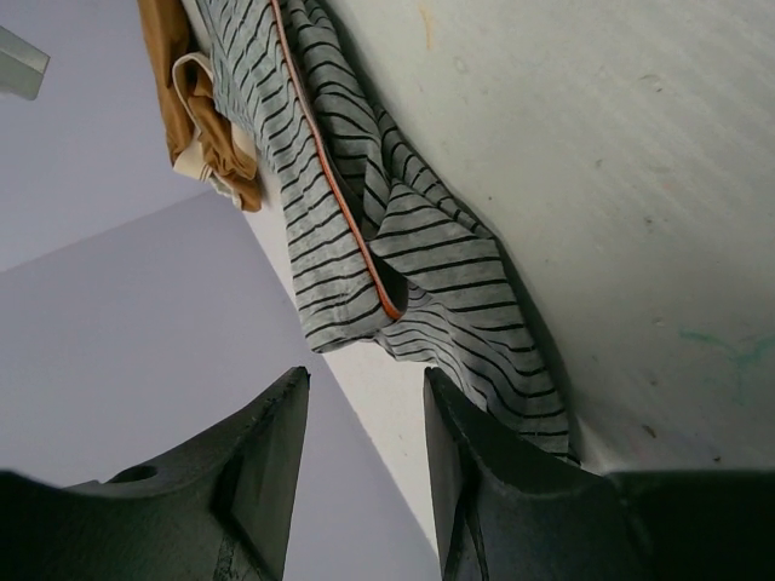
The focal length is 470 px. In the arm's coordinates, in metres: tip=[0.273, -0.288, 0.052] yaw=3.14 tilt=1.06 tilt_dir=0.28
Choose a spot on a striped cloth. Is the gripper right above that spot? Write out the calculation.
Striped cloth: pixel (400, 271)
Going straight down, the gripper lands at: (450, 328)
Error right in the picture ≈ -0.014 m
Error up in the picture ≈ 0.027 m
Picture right, in the arm's axes = (cos(yaw), sin(yaw)) = (cos(3.14), sin(3.14)) = (-1.000, 0.002)
Picture up, in the arm's axes = (-sin(yaw), cos(yaw)) = (-0.002, -1.000)
Move = error right * picture right + error up * picture up = -0.014 * (-1.000, 0.002) + 0.027 * (-0.002, -1.000) = (0.014, -0.027) m
Goal = tip + move = (0.273, -0.288) + (0.014, -0.027) = (0.287, -0.315) m
Length of the move = sqrt(0.014^2 + (-0.027)^2) = 0.030 m
Lined up (within 0.02 m)? 0.030 >= 0.02, so no
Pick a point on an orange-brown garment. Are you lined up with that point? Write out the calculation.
Orange-brown garment: pixel (162, 53)
Going straight down, the gripper lands at: (450, 328)
Error right in the picture ≈ -0.363 m
Error up in the picture ≈ -0.113 m, after correcting for the viewing angle (in raw pixels, the point is above the landing spot)
Picture right, in the arm's axes = (cos(yaw), sin(yaw)) = (cos(3.14), sin(3.14)) = (-1.000, 0.002)
Picture up, in the arm's axes = (-sin(yaw), cos(yaw)) = (-0.002, -1.000)
Move = error right * picture right + error up * picture up = -0.363 * (-1.000, 0.002) + (-0.113) * (-0.002, -1.000) = (0.363, 0.112) m
Goal = tip + move = (0.273, -0.288) + (0.363, 0.112) = (0.636, -0.176) m
Length of the move = sqrt(0.363^2 + 0.112^2) = 0.380 m
Lined up (within 0.02 m)? 0.380 >= 0.02, so no
